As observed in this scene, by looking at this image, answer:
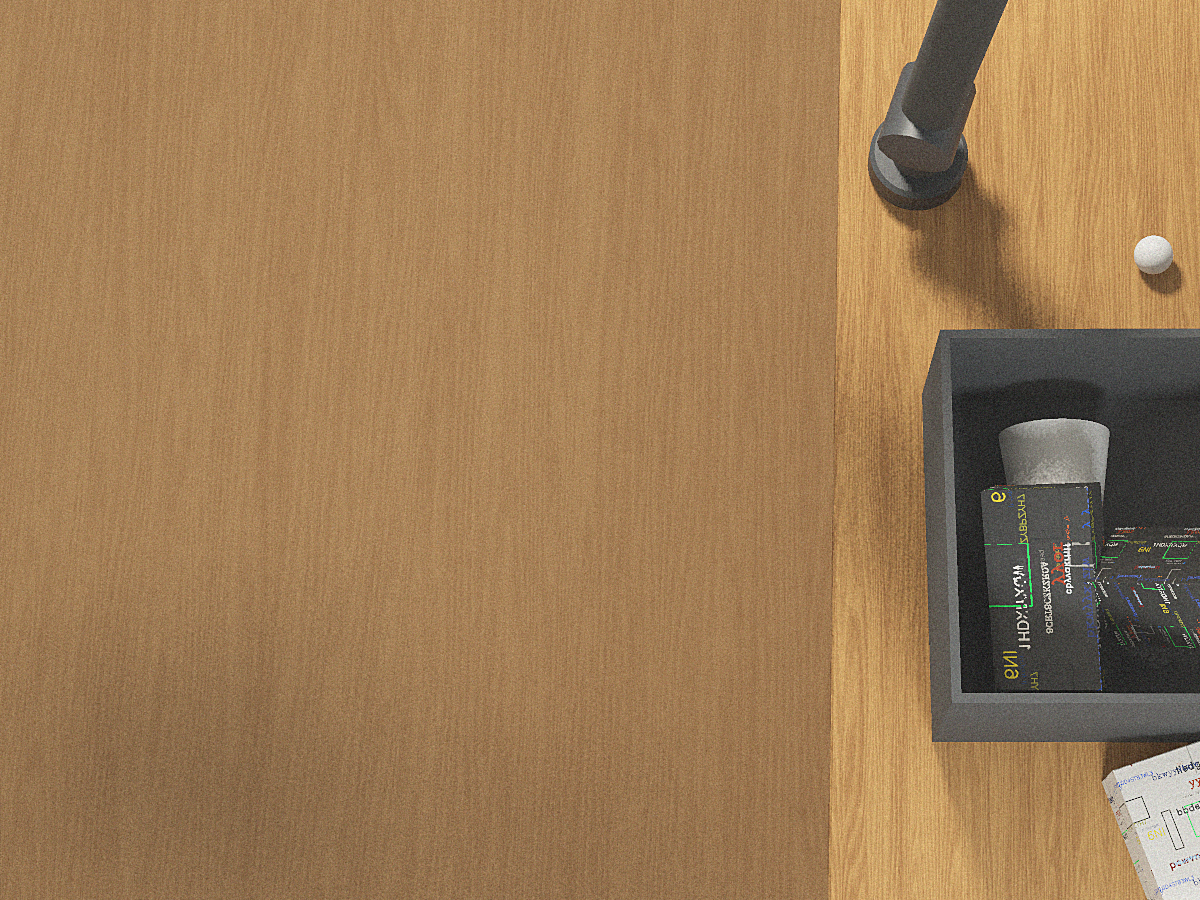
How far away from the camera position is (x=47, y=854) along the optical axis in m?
2.976

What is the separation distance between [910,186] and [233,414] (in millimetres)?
1119

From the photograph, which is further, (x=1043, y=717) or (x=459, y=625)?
(x=459, y=625)

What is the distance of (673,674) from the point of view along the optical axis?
3011 millimetres

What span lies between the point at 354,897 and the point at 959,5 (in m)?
1.413

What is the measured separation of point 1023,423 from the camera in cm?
215.1

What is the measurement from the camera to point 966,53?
2015mm

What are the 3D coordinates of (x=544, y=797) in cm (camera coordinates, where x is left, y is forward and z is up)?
(6.3, 297.6, -39.3)

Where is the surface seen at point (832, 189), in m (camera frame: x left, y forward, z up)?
(-0.280, 3.173, 0.314)

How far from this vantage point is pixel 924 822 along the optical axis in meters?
2.145

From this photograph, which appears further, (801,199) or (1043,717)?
(801,199)

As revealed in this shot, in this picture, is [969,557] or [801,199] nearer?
[969,557]

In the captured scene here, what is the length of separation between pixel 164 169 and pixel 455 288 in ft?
1.285

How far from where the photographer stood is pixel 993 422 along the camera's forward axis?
2.235 m

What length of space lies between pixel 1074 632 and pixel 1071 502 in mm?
104

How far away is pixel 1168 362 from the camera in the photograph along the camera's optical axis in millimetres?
2137

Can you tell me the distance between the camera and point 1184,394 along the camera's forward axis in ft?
7.278

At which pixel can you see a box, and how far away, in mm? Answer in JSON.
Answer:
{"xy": [1046, 587], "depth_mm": 2095}
